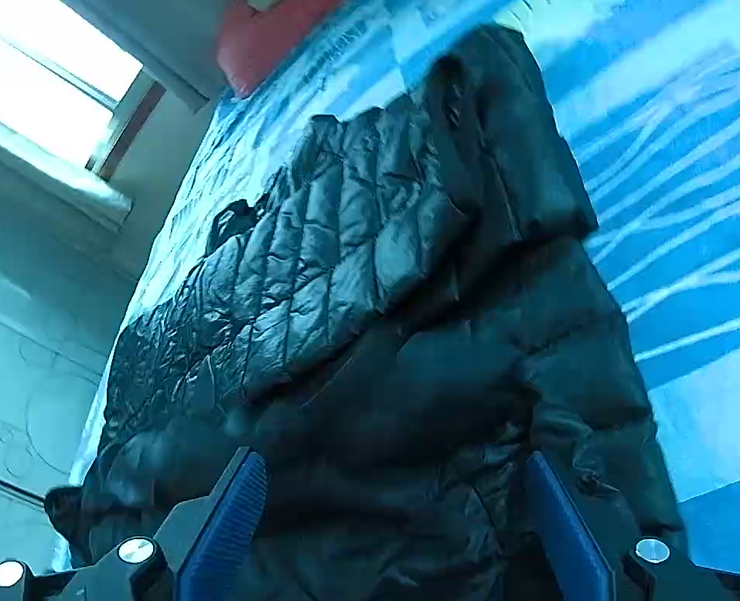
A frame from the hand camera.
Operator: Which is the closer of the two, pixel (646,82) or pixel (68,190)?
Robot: Pixel (646,82) is closer to the camera.
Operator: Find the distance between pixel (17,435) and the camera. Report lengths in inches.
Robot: I'd say 65.0 inches.
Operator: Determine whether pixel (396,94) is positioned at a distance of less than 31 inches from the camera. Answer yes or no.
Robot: Yes.
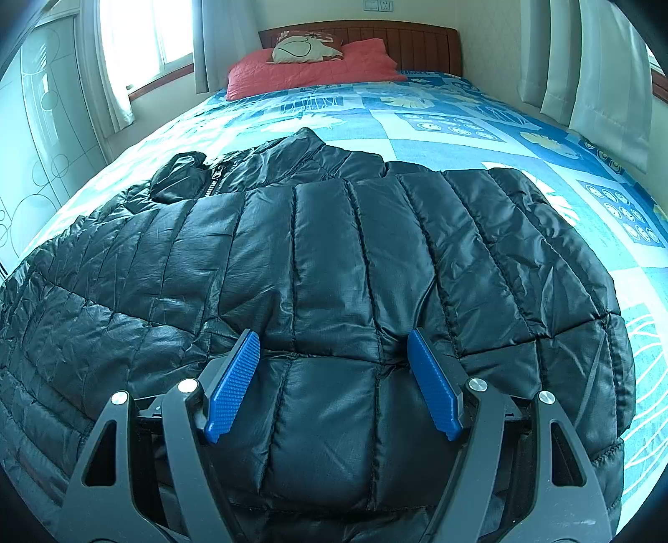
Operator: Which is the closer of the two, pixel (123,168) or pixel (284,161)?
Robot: Pixel (284,161) is closer to the camera.
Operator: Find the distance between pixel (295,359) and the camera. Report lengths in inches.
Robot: I'd say 4.2 inches.
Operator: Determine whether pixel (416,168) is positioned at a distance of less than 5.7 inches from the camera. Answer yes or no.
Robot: No.
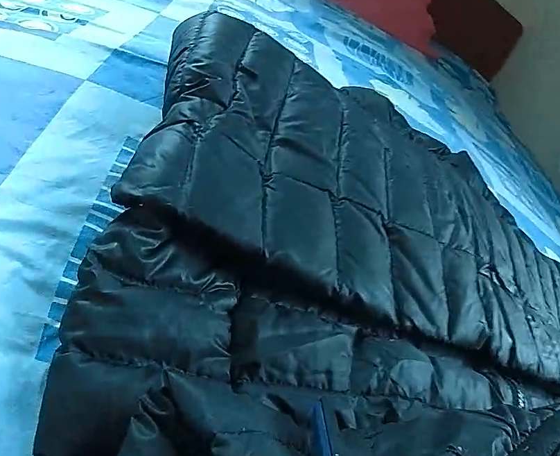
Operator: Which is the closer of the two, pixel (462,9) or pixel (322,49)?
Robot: Pixel (322,49) is closer to the camera.
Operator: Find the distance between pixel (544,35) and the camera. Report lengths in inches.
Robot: I'd say 55.3 inches.
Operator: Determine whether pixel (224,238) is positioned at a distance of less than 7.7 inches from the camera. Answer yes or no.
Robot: Yes.
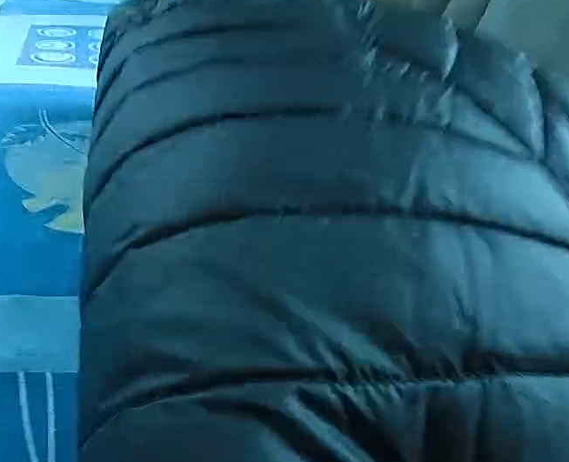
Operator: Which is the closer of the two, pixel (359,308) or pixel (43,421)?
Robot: Pixel (359,308) is closer to the camera.
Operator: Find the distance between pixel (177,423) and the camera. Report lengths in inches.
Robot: I'd say 4.0 inches.
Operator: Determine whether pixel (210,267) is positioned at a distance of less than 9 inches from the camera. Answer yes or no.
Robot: Yes.
